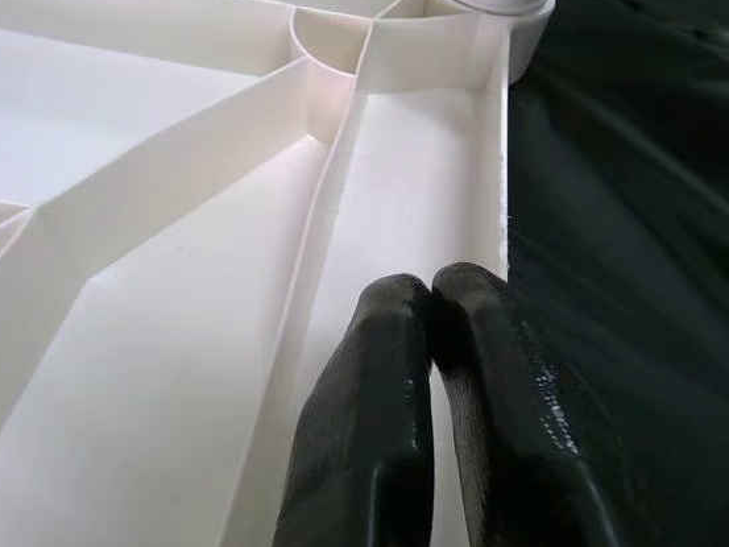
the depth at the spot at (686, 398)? It's roughly 157 mm from the lens.
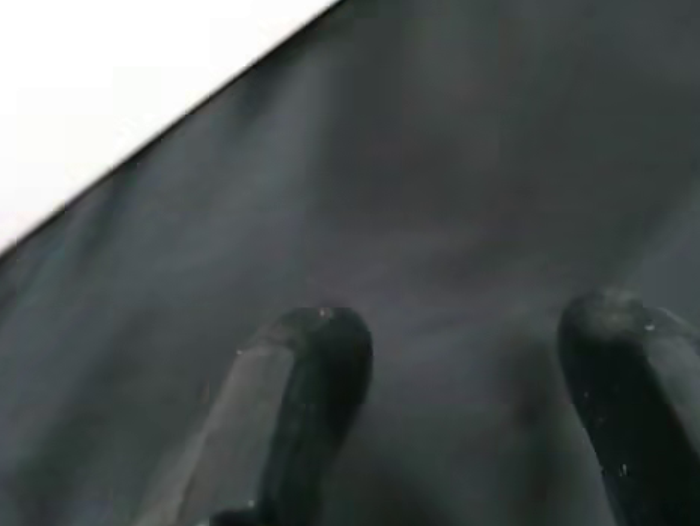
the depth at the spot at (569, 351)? It's roughly 88 mm from the lens.
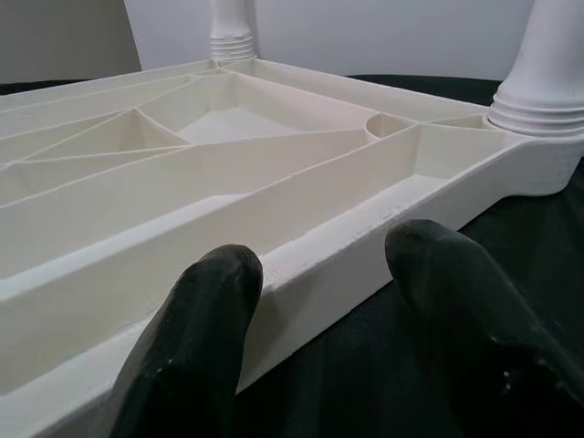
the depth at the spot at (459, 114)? It's roughly 230 mm from the lens.
